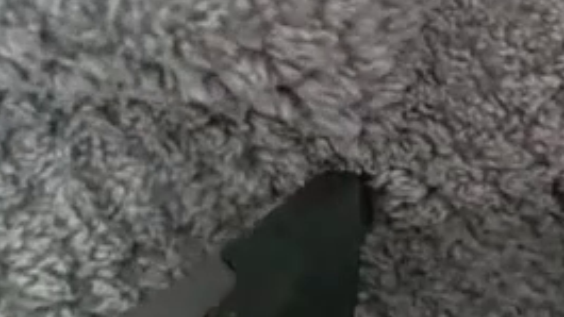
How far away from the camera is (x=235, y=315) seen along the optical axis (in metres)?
0.07

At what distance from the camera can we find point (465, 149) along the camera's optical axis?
104 millimetres

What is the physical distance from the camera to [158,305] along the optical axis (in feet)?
0.23

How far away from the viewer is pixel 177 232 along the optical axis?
4.44 inches

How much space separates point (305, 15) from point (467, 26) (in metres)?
0.03

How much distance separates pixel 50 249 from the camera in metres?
0.12

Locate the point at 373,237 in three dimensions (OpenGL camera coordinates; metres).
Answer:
(0.015, -0.012, -0.109)

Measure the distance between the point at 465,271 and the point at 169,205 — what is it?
0.155 ft

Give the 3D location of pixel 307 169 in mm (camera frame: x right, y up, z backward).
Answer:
(4, -2, -109)

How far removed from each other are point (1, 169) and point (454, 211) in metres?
0.07

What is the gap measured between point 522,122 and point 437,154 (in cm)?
1.4

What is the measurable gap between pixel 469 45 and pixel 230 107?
1.48 inches

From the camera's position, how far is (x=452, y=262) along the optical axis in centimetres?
10.8

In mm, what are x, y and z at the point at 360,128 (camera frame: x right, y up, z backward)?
(12, 5, -106)

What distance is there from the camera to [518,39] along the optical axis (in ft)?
0.33

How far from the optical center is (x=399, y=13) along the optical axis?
10.1 centimetres

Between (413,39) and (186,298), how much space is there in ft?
0.18

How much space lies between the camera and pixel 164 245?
11.3cm
